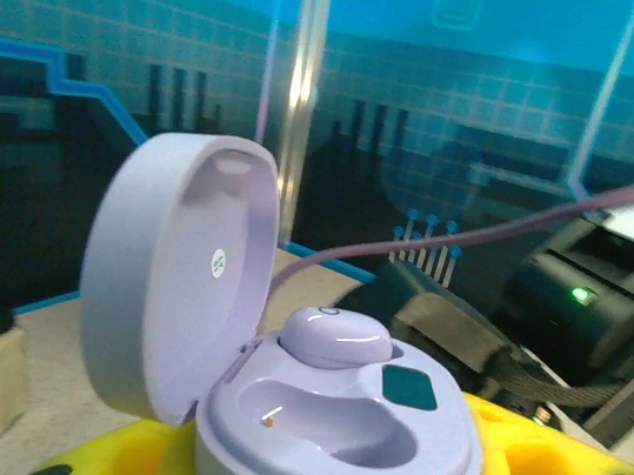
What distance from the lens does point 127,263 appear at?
4.6cm

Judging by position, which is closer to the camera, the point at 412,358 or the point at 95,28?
the point at 412,358

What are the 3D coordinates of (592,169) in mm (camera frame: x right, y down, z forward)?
(404, -99, 657)

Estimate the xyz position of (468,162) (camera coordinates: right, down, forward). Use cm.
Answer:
(25.0, -12.3, 75.0)

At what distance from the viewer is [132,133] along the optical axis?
2.089 ft

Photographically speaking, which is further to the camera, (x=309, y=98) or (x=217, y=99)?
(x=309, y=98)

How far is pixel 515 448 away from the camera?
6.6 centimetres

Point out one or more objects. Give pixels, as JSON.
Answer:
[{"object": "charging case", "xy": [345, 460]}]

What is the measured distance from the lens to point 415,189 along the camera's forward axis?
80.7 cm

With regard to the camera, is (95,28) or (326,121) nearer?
(95,28)

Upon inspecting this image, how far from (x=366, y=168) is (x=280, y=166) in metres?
0.175

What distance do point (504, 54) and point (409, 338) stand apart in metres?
0.656

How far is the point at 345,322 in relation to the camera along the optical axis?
8.1 cm

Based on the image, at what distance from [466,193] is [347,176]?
0.228 meters

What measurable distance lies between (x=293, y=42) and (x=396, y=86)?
0.210 m

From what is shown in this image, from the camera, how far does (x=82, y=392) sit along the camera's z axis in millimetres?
433

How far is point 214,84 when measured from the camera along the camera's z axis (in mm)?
729

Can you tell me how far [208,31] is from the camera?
691mm
